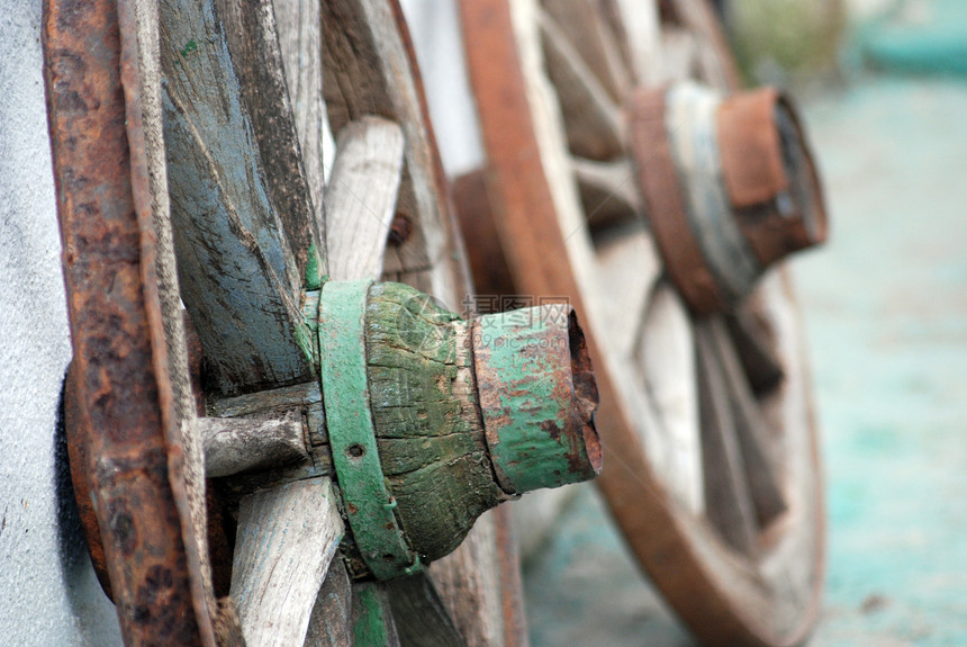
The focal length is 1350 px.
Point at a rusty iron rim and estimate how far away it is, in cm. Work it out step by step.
Pixel: (769, 173)
Endpoints: (747, 92), (792, 252)
Size in the image = sqrt((792 - 747)**2 + (252 - 92)**2) = 166 px
Physical size ~ 16.4 cm
Depth = focal length * physical size / size in the image = 1350 * 16.4 / 166 = 133.4 cm
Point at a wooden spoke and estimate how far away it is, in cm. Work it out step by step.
Pixel: (671, 395)
Endpoints: (660, 285), (692, 512)
Size in the image = sqrt((692 - 660)**2 + (512 - 285)**2) = 229 px
Physical size ~ 22.5 cm
Depth = focal length * physical size / size in the image = 1350 * 22.5 / 229 = 132.6 cm
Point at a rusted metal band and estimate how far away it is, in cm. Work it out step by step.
Pixel: (357, 432)
Endpoints: (332, 281), (383, 578)
Size in the image = sqrt((383 - 332)**2 + (578 - 281)**2) = 301 px
Physical size ~ 19.3 cm
Depth = focal length * physical size / size in the image = 1350 * 19.3 / 301 = 86.6 cm
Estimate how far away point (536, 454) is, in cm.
88.8
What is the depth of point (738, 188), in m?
1.322
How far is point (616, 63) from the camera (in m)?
1.416
